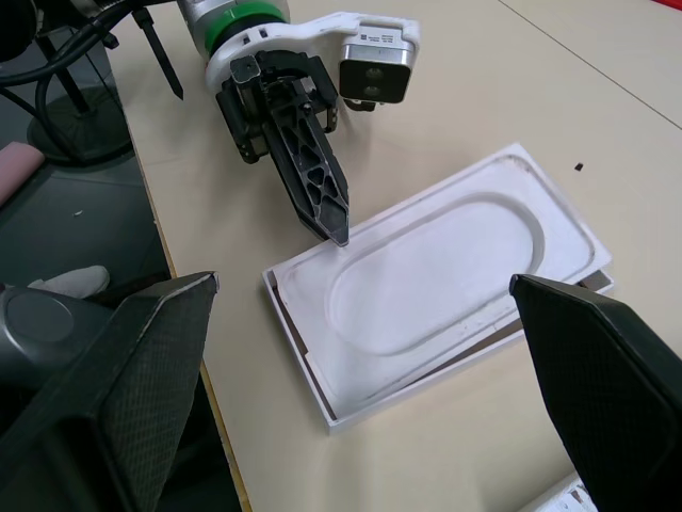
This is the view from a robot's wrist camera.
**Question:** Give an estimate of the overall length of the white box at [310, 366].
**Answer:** 17.2 cm.

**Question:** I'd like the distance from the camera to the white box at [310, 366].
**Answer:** 22.5 cm.

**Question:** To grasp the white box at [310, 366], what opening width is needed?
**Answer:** 9.6 cm.

